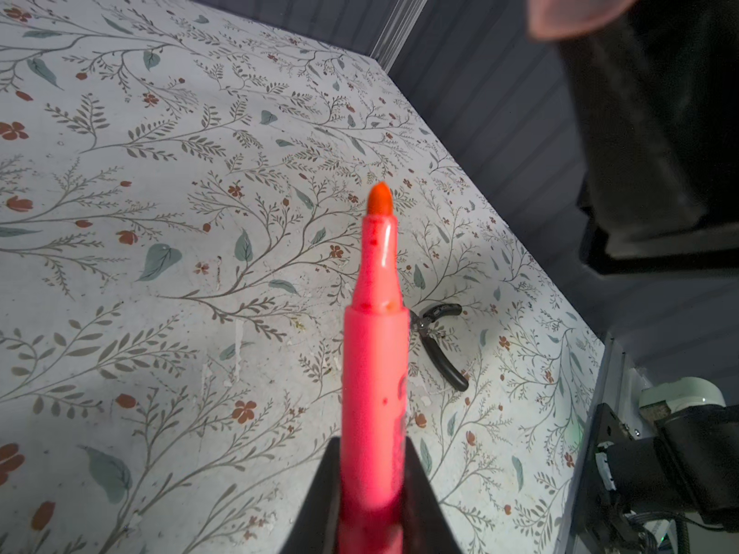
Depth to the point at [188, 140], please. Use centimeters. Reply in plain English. The point at [188, 140] sits 28.4 centimeters from the camera.
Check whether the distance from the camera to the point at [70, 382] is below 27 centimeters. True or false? True
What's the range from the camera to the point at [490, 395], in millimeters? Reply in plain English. In camera coordinates, the point at [490, 395] has a depth of 325 millimeters.
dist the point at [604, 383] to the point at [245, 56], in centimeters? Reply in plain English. A straight line from the point at [604, 383] to the point at [245, 56] would be 67.2 centimeters long.
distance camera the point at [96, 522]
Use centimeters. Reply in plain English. From the lens, the point at [96, 522] is about 14.1 centimeters away.
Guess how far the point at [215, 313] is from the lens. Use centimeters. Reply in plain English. Looking through the camera, the point at [215, 313] is about 21.7 centimeters away.
